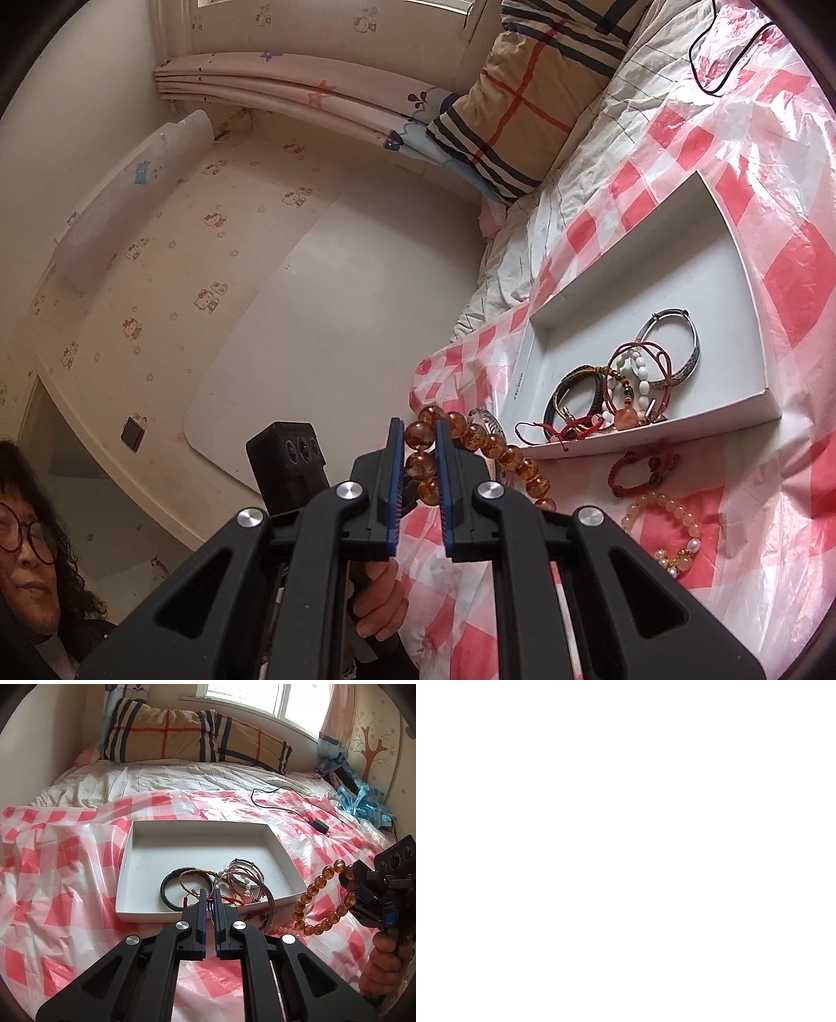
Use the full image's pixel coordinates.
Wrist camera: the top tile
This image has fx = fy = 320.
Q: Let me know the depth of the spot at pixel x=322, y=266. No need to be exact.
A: ~102cm
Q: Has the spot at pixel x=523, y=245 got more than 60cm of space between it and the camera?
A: Yes
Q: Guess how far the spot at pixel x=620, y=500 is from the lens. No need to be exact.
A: ~16cm
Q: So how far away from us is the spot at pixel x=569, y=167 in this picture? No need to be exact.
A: ~62cm
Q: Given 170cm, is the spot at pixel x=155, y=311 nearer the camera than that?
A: Yes
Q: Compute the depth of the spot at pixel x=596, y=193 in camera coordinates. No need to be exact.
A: ~40cm
